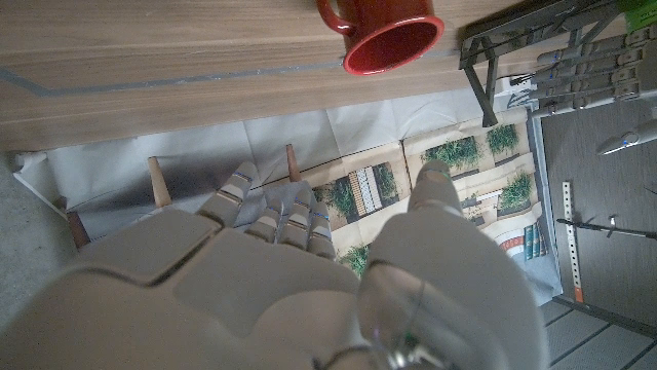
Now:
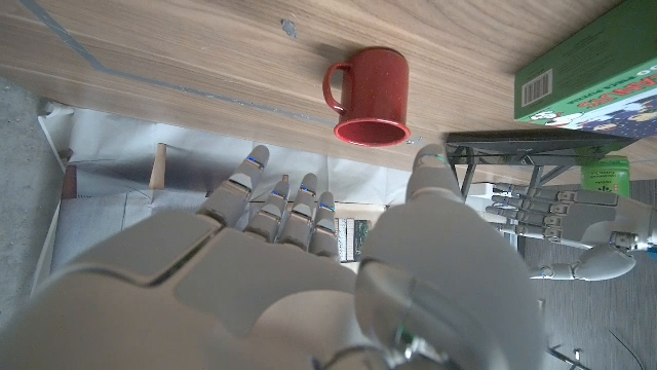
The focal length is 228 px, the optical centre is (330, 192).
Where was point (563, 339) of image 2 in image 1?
[596, 211]
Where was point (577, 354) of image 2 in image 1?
[612, 219]
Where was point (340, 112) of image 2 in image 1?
[347, 33]
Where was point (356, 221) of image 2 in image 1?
[374, 167]
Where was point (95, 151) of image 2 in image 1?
[89, 189]
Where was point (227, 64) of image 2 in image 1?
[184, 27]
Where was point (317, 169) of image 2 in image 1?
[319, 127]
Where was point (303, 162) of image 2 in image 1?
[303, 125]
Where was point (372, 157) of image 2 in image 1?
[373, 93]
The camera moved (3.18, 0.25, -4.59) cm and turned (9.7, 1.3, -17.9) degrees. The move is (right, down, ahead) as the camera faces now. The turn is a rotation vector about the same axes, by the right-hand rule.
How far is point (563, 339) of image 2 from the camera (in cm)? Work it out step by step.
Same point in image 1: (596, 211)
Lens distortion: small, but non-square pixels can throw off triangulation
Depth by eye ≈ 166.2 cm
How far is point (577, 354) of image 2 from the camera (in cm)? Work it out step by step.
Same point in image 1: (612, 219)
Lens distortion: small, but non-square pixels can throw off triangulation
Depth by eye ≈ 157.9 cm
